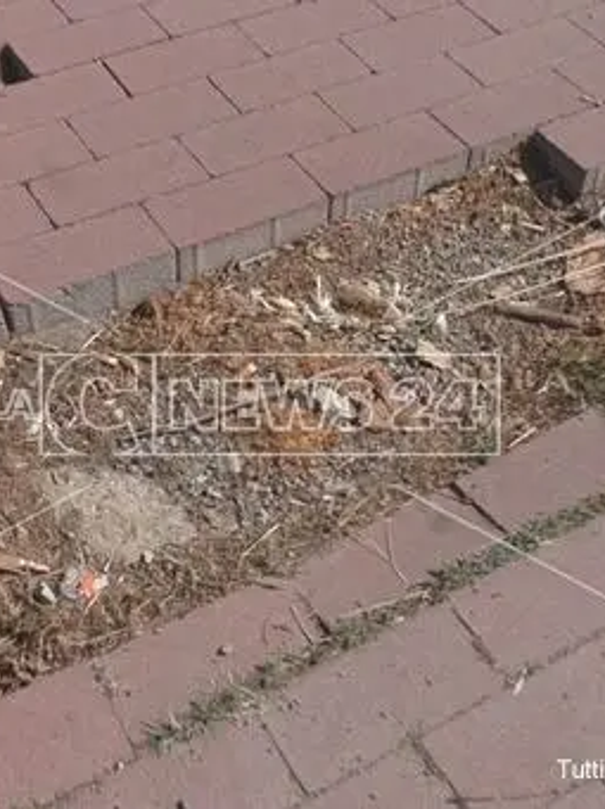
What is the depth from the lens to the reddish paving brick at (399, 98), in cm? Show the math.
Opposite edges: (335, 113), (468, 74)
True size parallel to the image plane ≈ 30.2 cm
Size in pixels = sqrt((468 - 335)^2 + (113 - 74)^2) = 139 px
Focal length ≈ 1310 px
Distance from the camera = focal length * true size / size in pixels = 1310 * 30.2 / 139 = 284.6 cm
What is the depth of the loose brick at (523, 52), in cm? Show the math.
Opposite edges: (463, 69), (586, 32)
True size parallel to the image plane ≈ 29.3 cm
Size in pixels = sqrt((586 - 463)^2 + (69 - 32)^2) = 128 px
Distance from the camera = focal length * true size / size in pixels = 1310 * 29.3 / 128 = 299.9 cm
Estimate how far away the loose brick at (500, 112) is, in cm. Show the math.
Opposite edges: (456, 137), (572, 84)
True size parallel to the image plane ≈ 27.5 cm
Size in pixels = sqrt((572 - 456)^2 + (137 - 84)^2) = 128 px
Distance from the camera = focal length * true size / size in pixels = 1310 * 27.5 / 128 = 281.4 cm
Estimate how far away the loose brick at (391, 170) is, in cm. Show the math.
Opposite edges: (319, 186), (459, 140)
True size parallel to the image plane ≈ 30.5 cm
Size in pixels = sqrt((459 - 319)^2 + (186 - 140)^2) = 147 px
Distance from the camera = focal length * true size / size in pixels = 1310 * 30.5 / 147 = 271.8 cm
